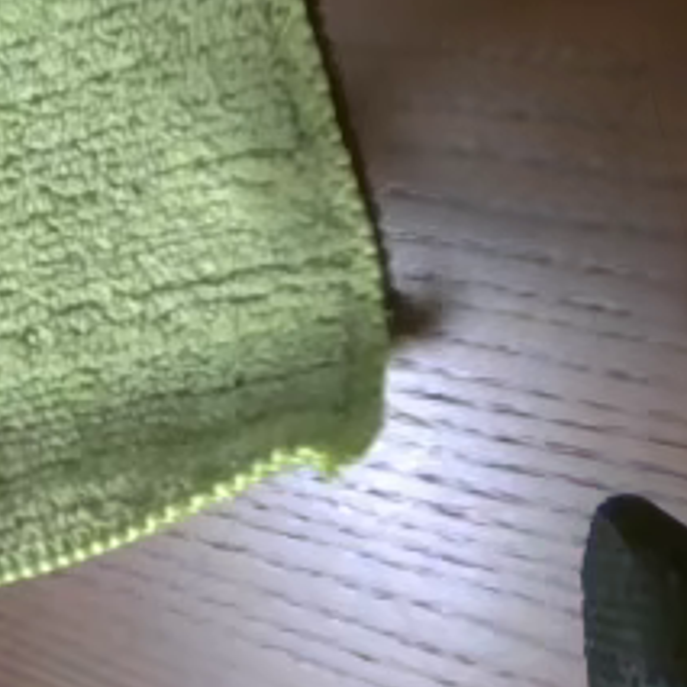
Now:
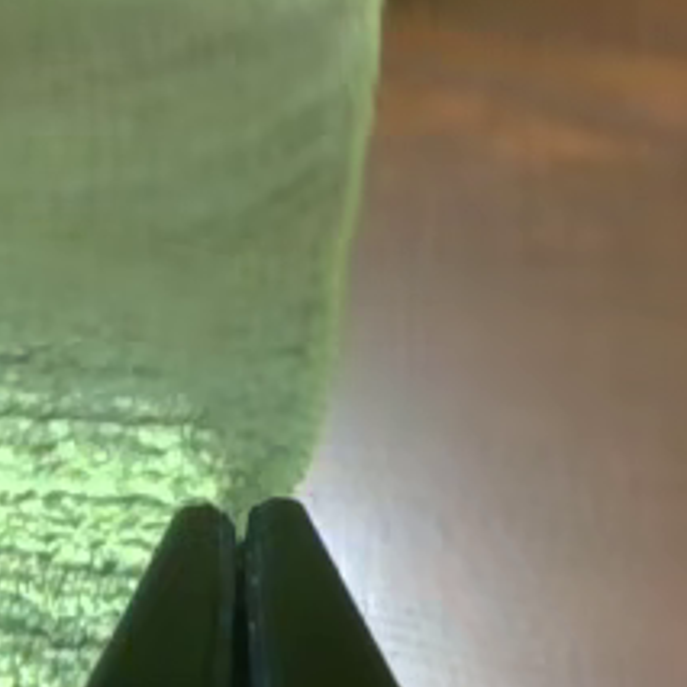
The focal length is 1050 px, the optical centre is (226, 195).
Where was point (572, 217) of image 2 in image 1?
out of view
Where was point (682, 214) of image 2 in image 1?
out of view
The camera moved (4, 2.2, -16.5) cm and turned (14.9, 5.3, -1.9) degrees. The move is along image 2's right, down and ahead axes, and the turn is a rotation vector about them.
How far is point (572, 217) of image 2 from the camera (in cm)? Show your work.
Match in image 1: out of view, so can't triangulate
Depth by eye ≈ 24.4 cm
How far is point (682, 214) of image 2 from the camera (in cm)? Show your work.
Match in image 1: out of view, so can't triangulate
Depth by eye ≈ 23.5 cm
